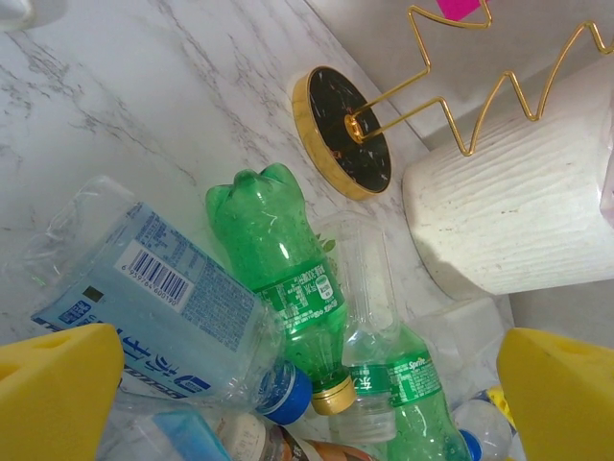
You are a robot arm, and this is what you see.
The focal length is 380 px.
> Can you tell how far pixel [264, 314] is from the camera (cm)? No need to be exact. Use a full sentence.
Along the camera's viewing axis, pixel [264, 314] is 19 cm out.
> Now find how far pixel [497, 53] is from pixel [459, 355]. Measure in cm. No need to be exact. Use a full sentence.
Pixel [459, 355] and pixel [497, 53] sit about 42 cm from each other.
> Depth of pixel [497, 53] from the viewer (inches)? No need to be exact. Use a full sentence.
The depth of pixel [497, 53] is 21 in.
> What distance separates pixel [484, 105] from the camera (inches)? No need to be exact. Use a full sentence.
Relative to the camera, pixel [484, 105] sits at a depth of 13 in.
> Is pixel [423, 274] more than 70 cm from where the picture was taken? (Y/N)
N
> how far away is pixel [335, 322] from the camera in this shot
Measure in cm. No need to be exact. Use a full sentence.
The depth of pixel [335, 322] is 23 cm.
